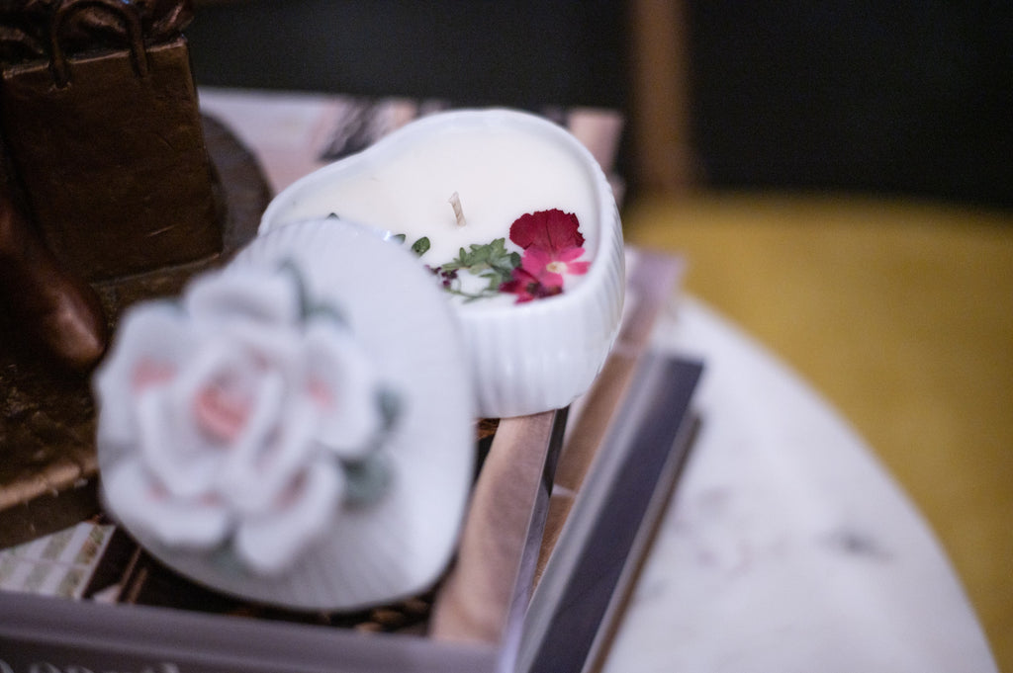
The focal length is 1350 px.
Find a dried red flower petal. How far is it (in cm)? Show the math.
Location: (547, 230)
Opposite edges: (509, 229), (583, 235)
Size in pixels = √((583 - 509)² + (235 - 229)²) = 74 px
Physical size ≈ 1.9 cm
Depth = focal length × physical size / size in pixels = 1350 × 1.9 / 74 = 34.7 cm
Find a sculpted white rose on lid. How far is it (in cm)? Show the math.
Location: (292, 422)
Opposite edges: (134, 535), (450, 312)
Size in pixels = √((450 - 134)² + (535 - 312)²) = 387 px
Physical size ≈ 8.4 cm
Depth = focal length × physical size / size in pixels = 1350 × 8.4 / 387 = 29.3 cm
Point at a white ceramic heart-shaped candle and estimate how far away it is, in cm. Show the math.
Location: (495, 243)
Opposite edges: (382, 139), (606, 349)
Size in pixels = √((606 - 382)² + (349 - 139)²) = 307 px
Physical size ≈ 8.2 cm
Depth = focal length × physical size / size in pixels = 1350 × 8.2 / 307 = 36.1 cm
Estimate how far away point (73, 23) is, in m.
0.34
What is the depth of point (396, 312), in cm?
30.5
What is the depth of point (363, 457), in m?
0.29
